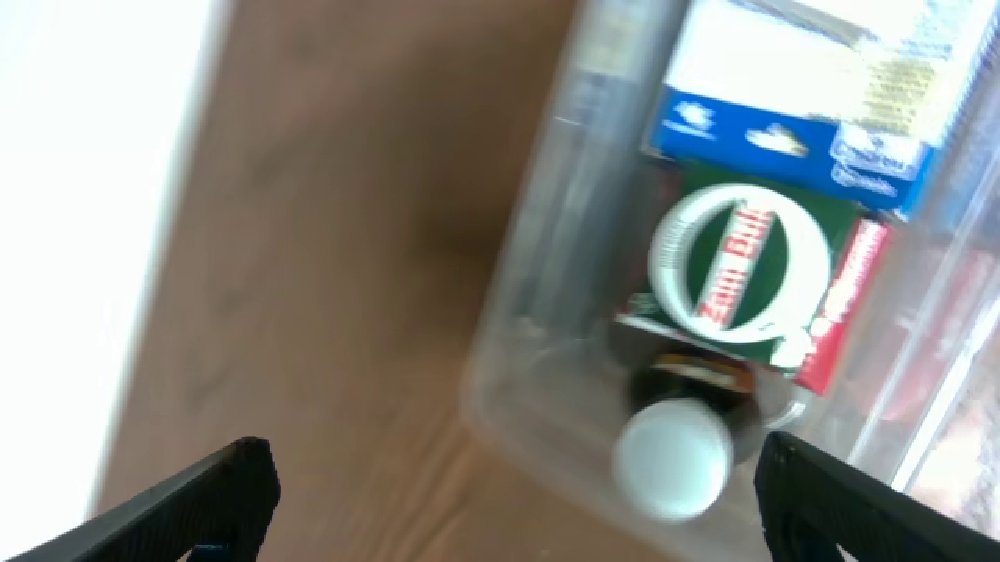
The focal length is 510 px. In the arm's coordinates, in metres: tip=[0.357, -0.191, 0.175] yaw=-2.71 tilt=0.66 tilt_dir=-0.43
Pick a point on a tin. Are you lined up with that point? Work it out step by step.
Tin: at (738, 259)
Going straight down, the gripper lands at: (665, 356)
Gap right in the image ≈ 0.037 m
Gap up in the image ≈ 0.045 m
Image right, in the arm's axes = (cos(yaw), sin(yaw)) = (cos(-2.71), sin(-2.71)) = (-0.908, -0.418)
Image up, in the arm's axes = (-sin(yaw), cos(yaw)) = (0.418, -0.908)
Move = gap right × image right + gap up × image up = 0.037 × (-0.908, -0.418) + 0.045 × (0.418, -0.908) = (-0.015, -0.056) m
Target = tip + move = (0.357, -0.191) + (-0.015, -0.056) = (0.342, -0.247) m
Length of the move = √((-0.015)² + (-0.056)²) = 0.058 m
Lined up (within 0.02 m)? 0.058 ≥ 0.02, so no
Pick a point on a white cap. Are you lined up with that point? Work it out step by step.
White cap: at (672, 458)
Going straight down, the gripper lands at: (665, 356)
Gap right in the image ≈ 0.022 m
Gap up in the image ≈ -0.018 m
Image right, in the arm's axes = (cos(yaw), sin(yaw)) = (cos(-2.71), sin(-2.71)) = (-0.908, -0.418)
Image up, in the arm's axes = (-sin(yaw), cos(yaw)) = (0.418, -0.908)
Move = gap right × image right + gap up × image up = 0.022 × (-0.908, -0.418) + (-0.018) × (0.418, -0.908) = (-0.028, 0.007) m
Target = tip + move = (0.357, -0.191) + (-0.028, 0.007) = (0.329, -0.184) m
Length of the move = √((-0.028)² + 0.007²) = 0.029 m
Lined up (within 0.02 m)? 0.029 ≥ 0.02, so no
